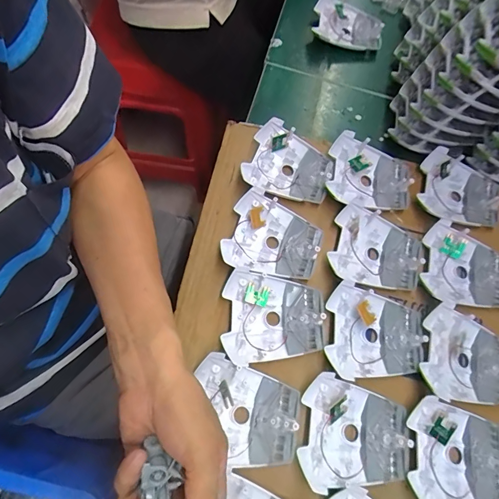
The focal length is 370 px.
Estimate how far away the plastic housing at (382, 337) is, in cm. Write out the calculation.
Endpoints: (323, 349), (423, 349)
Physical size: about 10.8 cm
Apparent size = 423 - 323 = 100 px
Depth = focal length * physical size / apparent size = 370 * 10.8 / 100 = 40.0 cm
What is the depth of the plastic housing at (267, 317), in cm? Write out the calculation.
Endpoints: (220, 336), (325, 336)
Physical size: about 11.3 cm
Apparent size = 325 - 220 = 105 px
Depth = focal length * physical size / apparent size = 370 * 11.3 / 105 = 39.8 cm
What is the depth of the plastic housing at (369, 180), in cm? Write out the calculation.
Endpoints: (326, 182), (412, 182)
Physical size: about 10.9 cm
Apparent size = 412 - 326 = 86 px
Depth = focal length * physical size / apparent size = 370 * 10.9 / 86 = 46.9 cm
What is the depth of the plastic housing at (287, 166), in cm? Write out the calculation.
Endpoints: (253, 137), (332, 174)
Physical size: about 11.0 cm
Apparent size = sqrt((332 - 253)^2 + (174 - 137)^2) = 87 px
Depth = focal length * physical size / apparent size = 370 * 11.0 / 87 = 46.8 cm
